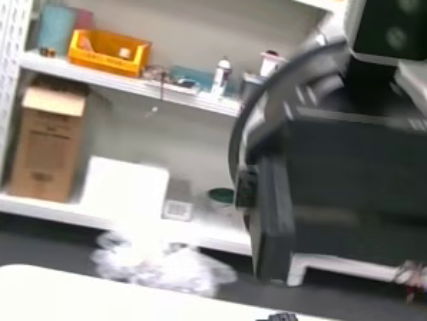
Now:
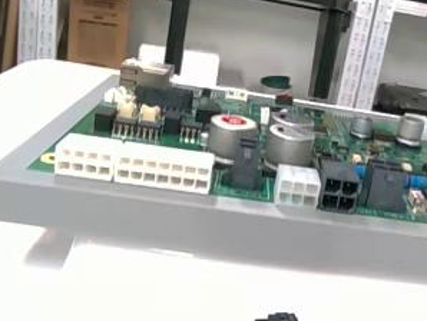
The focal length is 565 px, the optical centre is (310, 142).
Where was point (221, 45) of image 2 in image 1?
[170, 157]
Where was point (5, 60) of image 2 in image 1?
out of view
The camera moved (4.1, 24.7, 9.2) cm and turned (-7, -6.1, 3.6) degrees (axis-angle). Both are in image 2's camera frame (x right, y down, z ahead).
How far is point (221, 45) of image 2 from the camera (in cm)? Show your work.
Match in image 1: (170, 157)
Lens distortion: small
Corrected for the turn = (170, 157) rotated by (7, 6.1, -3.6) degrees = (231, 95)
Disparity in y = 95 - 45 = 50 px
Pixels from centre = 95 - 142 = -47 px
Depth = (focal length · move down - pixels from centre · move ahead) / disparity = (565 · 24.7 - (-47) · 9.2) / 50 = (13955.5 - (-432.4)) / 50 = 14387.9 / 50 = 287.8 cm
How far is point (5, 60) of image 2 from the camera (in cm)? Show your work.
Match in image 1: out of view, so can't triangulate
Depth by eye ≈ 240.4 cm
